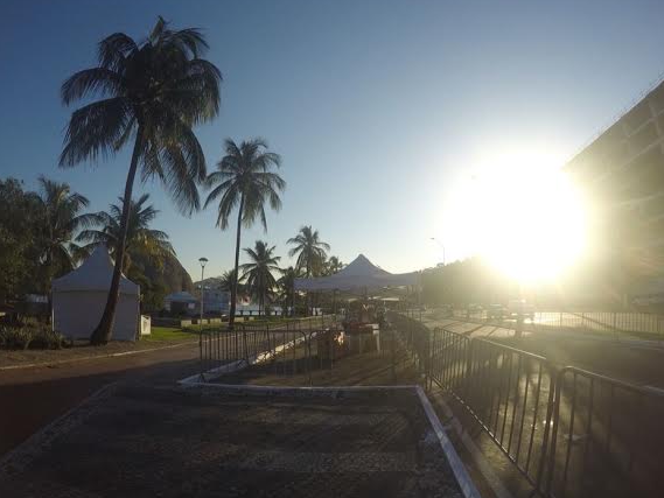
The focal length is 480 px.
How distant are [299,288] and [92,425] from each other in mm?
9506

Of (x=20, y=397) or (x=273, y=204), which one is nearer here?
(x=20, y=397)

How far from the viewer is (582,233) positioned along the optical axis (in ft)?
219

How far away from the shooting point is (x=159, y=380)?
1026 cm

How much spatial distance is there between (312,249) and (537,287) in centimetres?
3858

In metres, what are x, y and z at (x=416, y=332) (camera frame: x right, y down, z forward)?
(2.13, 2.13, 12.15)

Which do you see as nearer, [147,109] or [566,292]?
[147,109]

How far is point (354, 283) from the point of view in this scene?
1530 cm

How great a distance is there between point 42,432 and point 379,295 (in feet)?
64.7

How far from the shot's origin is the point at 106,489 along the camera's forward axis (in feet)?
14.1

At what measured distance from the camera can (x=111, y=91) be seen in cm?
1902

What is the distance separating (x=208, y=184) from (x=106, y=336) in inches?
639

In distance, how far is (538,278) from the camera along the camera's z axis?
77564mm

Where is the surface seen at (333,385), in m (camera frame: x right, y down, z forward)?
(0.03, 2.57, 9.09)

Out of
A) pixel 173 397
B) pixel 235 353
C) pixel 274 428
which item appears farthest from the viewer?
pixel 235 353

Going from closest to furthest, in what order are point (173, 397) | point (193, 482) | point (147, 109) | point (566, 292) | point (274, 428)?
point (193, 482) < point (274, 428) < point (173, 397) < point (147, 109) < point (566, 292)

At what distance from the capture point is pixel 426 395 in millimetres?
7914

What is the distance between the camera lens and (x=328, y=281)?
1553 cm

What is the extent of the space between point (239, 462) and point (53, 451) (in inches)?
88.7

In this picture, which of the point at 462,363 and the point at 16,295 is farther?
the point at 16,295

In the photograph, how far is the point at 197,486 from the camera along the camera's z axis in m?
4.31

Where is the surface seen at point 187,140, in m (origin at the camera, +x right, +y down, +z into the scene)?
(-5.90, -4.43, 20.04)

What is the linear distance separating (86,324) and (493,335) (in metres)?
18.6
